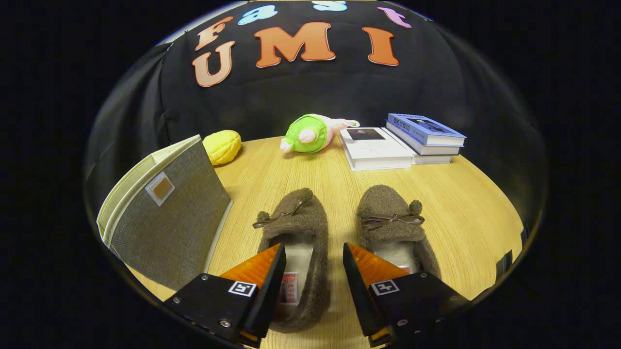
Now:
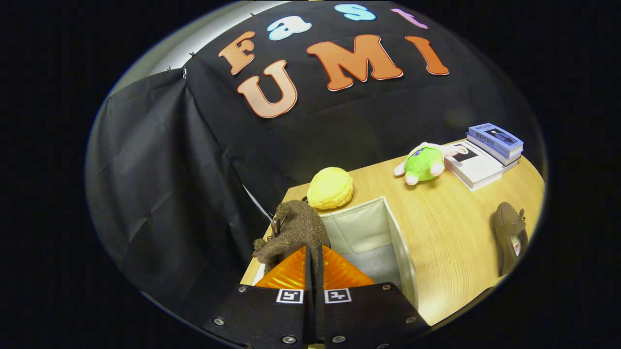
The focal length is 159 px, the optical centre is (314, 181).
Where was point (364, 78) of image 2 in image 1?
[291, 58]
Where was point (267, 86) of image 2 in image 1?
[212, 60]
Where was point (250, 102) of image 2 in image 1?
[196, 72]
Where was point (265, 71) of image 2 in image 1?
[216, 49]
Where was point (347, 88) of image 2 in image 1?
[273, 66]
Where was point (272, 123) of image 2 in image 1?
[208, 92]
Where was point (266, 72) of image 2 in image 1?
[216, 50]
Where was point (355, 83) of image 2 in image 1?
[282, 61]
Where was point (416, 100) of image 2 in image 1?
[342, 82]
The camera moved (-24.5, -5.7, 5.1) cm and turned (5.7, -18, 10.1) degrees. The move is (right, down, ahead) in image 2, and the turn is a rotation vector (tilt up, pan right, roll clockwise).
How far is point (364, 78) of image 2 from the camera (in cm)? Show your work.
Match in image 1: (291, 58)
Lens distortion: too large to triangulate
Depth by eye ≈ 52.6 cm
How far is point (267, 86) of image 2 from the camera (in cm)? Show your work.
Match in image 1: (212, 60)
Lens distortion: too large to triangulate
Depth by eye ≈ 62.2 cm
